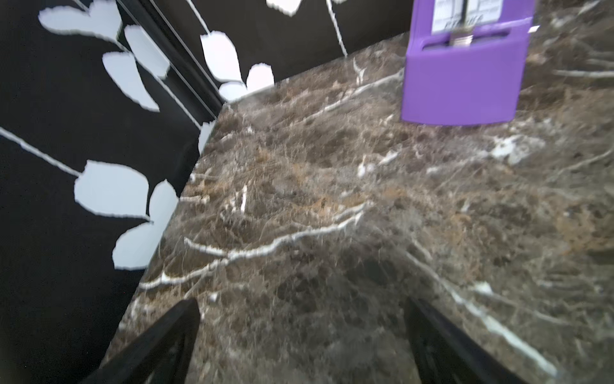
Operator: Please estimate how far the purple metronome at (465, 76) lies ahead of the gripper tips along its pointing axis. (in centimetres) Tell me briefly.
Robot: 13.6cm in the pointing direction.
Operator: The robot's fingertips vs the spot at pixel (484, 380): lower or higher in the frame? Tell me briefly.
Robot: In the frame, the robot's fingertips appear higher than the spot at pixel (484, 380).
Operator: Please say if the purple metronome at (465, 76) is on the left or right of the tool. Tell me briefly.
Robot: Right, no doubt.
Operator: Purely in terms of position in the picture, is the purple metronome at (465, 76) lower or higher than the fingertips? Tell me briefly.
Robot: The purple metronome at (465, 76) is higher in the picture.
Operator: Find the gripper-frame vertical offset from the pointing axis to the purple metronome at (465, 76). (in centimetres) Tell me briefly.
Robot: 8.4cm up in the wrist view.
